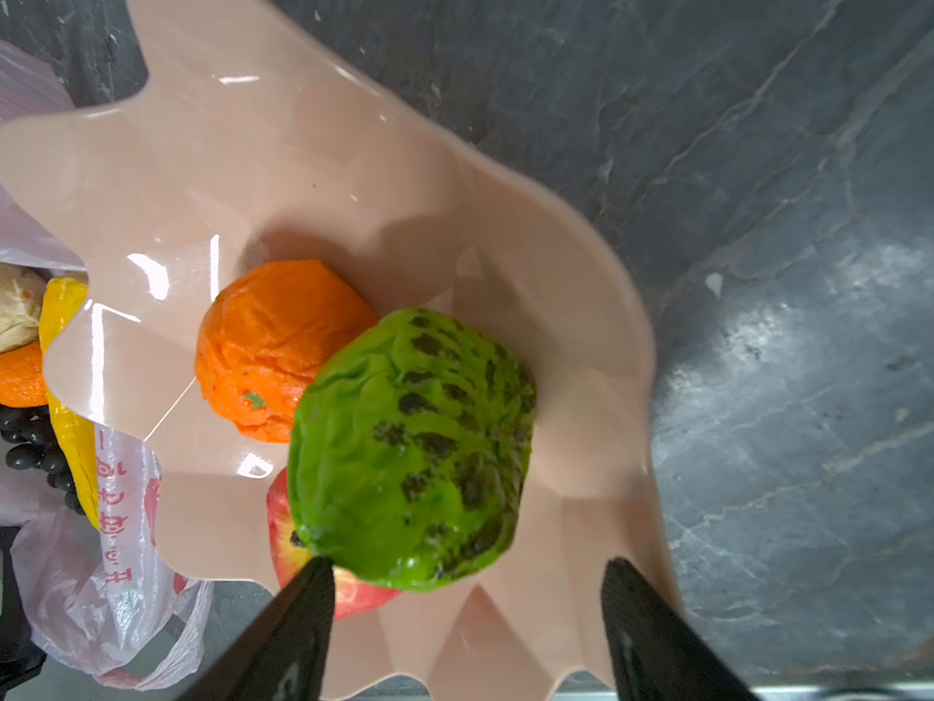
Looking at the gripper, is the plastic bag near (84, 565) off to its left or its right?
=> For alignment with the plastic bag near (84, 565), the direction of travel is left.
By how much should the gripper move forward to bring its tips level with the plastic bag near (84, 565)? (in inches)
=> The fingertips would draw level with the plastic bag near (84, 565) after a forward move of 5.8in.
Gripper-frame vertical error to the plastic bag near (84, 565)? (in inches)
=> In the tool frame, the vertical correction needed to align with the plastic bag near (84, 565) is 7.6in down.
